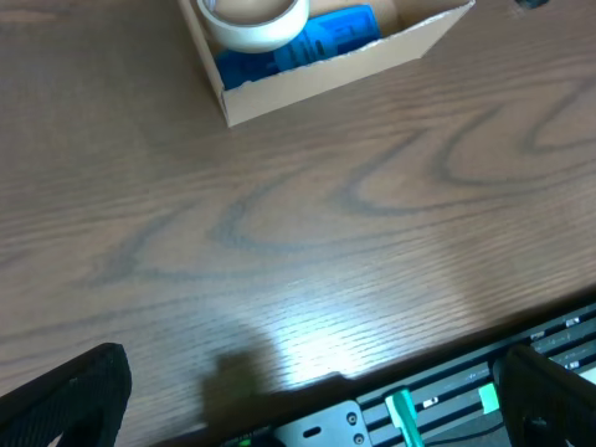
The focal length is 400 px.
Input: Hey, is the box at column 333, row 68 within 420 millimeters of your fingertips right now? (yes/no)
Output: Yes.
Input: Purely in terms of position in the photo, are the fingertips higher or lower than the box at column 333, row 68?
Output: Lower.
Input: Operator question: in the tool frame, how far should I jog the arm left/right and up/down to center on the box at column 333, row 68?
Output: 17 millimeters right, then 44 millimeters up.
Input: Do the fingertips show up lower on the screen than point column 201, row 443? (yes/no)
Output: No.
